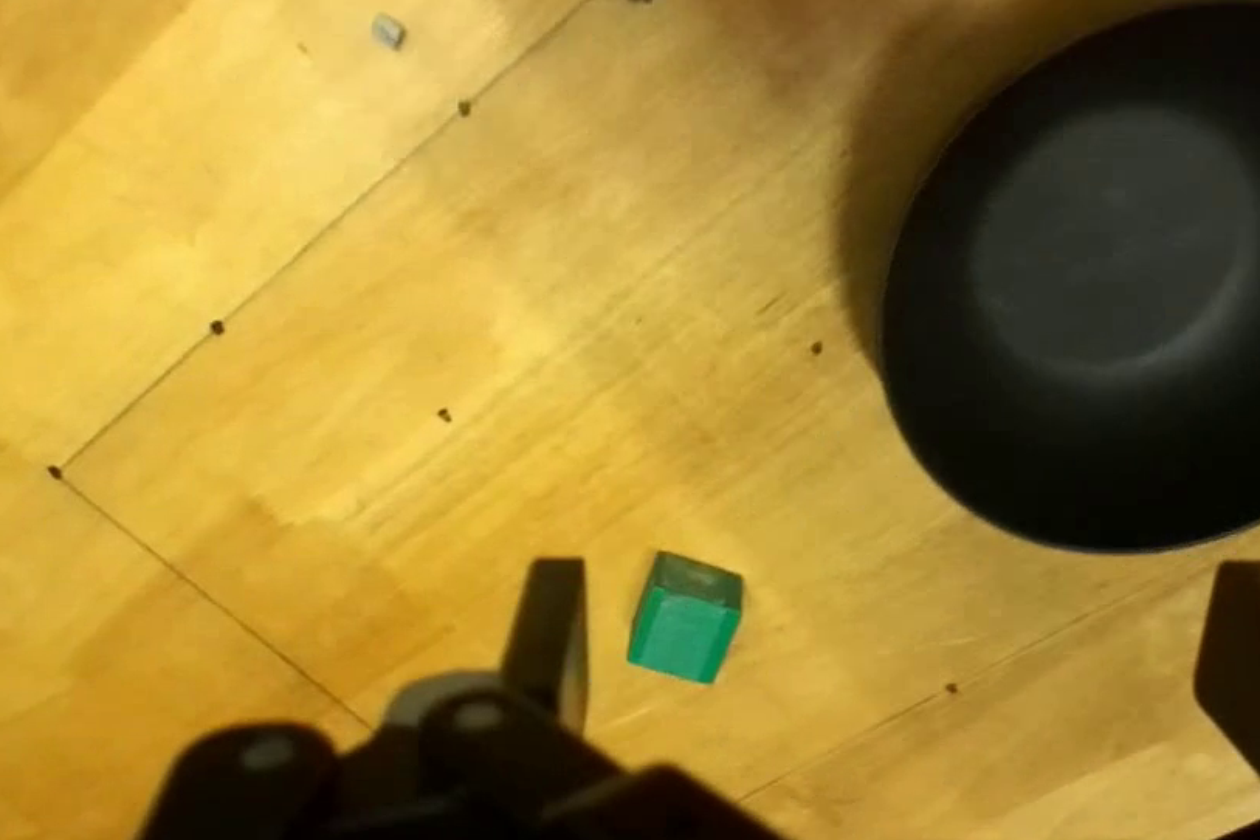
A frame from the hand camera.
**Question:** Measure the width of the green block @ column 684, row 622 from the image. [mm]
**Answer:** 41 millimeters, roughly.

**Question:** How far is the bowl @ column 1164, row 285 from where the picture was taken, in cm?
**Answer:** Looks like 39.8 centimeters.

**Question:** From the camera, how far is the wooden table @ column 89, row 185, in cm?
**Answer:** The depth is 39.6 centimeters.

